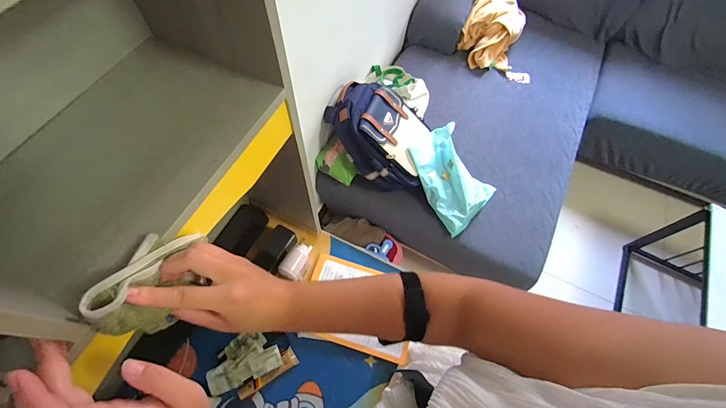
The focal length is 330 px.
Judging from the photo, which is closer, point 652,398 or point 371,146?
point 652,398

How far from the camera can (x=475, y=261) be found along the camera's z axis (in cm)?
121.5

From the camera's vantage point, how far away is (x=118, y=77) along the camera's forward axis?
16.36 inches

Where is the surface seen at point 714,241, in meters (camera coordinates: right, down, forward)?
(1.351, 0.143, 1.279)

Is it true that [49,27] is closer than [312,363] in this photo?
Yes

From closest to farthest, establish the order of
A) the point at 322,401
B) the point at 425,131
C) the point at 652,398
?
the point at 652,398, the point at 322,401, the point at 425,131

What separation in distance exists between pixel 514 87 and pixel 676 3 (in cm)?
108.1

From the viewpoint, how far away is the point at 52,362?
244 millimetres

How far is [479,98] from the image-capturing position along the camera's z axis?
1551 millimetres

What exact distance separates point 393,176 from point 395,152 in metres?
0.082

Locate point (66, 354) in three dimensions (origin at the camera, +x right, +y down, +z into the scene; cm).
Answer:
(-23.0, 11.7, 25.8)

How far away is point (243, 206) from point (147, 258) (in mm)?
534

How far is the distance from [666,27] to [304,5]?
7.088ft

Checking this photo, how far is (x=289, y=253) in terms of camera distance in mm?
753

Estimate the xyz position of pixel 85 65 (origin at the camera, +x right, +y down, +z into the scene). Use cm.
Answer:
(-32.4, -16.2, 38.9)

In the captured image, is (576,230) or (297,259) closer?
(297,259)

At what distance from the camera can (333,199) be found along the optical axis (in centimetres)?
137.3

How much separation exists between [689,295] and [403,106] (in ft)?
5.669

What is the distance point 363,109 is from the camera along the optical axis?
1105 millimetres

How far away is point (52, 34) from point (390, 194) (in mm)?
962

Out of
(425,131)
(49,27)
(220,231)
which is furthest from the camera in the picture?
(425,131)

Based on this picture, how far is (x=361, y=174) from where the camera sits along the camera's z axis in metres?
1.192

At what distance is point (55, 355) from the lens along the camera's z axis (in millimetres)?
248
